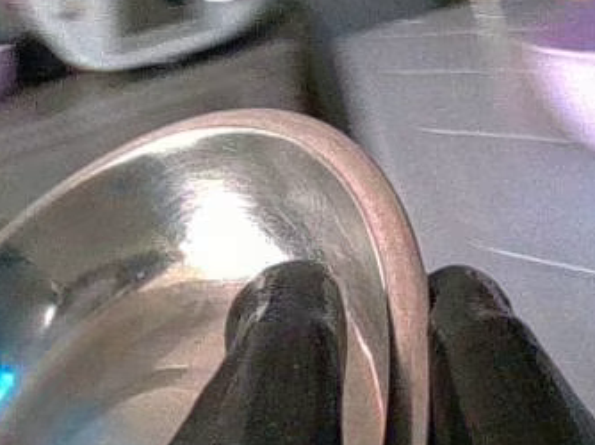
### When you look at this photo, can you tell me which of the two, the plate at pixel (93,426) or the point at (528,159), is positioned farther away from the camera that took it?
point at (528,159)

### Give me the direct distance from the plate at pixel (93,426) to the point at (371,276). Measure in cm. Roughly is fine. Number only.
11

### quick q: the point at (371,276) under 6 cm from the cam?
No

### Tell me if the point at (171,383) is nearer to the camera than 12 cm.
No

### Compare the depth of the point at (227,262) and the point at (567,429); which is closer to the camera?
point at (567,429)

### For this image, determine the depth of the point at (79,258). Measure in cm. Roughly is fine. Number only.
19

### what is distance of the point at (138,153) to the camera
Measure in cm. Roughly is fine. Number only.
18

